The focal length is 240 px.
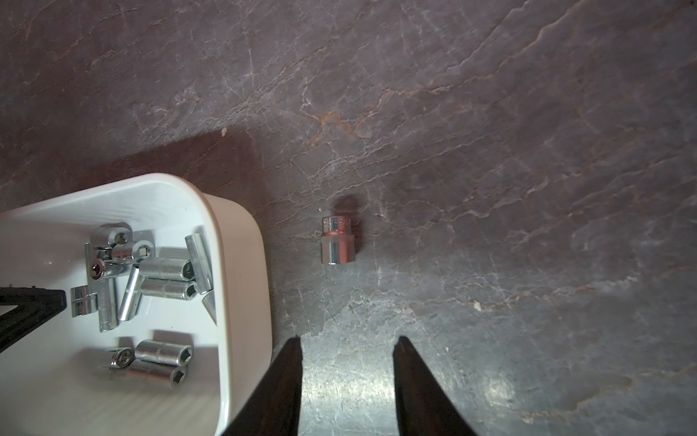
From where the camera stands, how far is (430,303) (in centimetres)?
16.3

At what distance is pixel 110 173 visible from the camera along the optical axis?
0.254 metres

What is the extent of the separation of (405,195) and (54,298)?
0.286 m

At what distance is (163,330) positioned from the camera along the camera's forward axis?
0.219 metres

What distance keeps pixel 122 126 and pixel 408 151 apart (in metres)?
0.288

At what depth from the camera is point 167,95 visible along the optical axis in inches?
9.35

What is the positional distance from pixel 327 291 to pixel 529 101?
0.585 ft

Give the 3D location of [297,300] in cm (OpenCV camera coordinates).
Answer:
(-3.6, 6.1, 18.9)

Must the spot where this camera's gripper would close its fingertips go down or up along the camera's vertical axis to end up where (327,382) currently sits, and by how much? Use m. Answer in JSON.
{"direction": "down", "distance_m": 0.063}

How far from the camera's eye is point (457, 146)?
0.164 m

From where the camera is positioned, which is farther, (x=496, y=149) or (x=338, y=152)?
(x=338, y=152)

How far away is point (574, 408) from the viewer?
140 mm

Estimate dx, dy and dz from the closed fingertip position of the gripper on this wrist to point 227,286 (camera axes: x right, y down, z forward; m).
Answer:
(-0.064, -0.015, 0.037)

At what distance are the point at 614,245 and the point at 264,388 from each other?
0.192m

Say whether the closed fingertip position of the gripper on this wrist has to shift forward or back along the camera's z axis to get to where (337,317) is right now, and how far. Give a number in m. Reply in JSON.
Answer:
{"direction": "forward", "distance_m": 0.084}

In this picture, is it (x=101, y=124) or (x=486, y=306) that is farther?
(x=101, y=124)

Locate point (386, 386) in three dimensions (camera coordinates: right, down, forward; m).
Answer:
(0.029, 0.110, 0.168)

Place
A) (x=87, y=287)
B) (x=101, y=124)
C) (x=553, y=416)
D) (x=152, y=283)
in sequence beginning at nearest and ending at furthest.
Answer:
1. (x=553, y=416)
2. (x=152, y=283)
3. (x=87, y=287)
4. (x=101, y=124)

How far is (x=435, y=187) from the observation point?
0.545 feet

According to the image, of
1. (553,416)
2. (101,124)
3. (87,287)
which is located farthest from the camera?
(101,124)

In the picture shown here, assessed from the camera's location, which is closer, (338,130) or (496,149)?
(496,149)

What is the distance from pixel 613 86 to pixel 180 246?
330 millimetres

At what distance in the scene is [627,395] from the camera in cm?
13.4

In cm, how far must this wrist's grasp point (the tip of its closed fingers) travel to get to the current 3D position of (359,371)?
9.4

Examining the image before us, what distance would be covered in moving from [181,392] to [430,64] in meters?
0.309

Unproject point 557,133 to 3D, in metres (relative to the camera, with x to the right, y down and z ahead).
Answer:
(0.130, -0.046, 0.149)

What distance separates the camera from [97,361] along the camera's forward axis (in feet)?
0.760
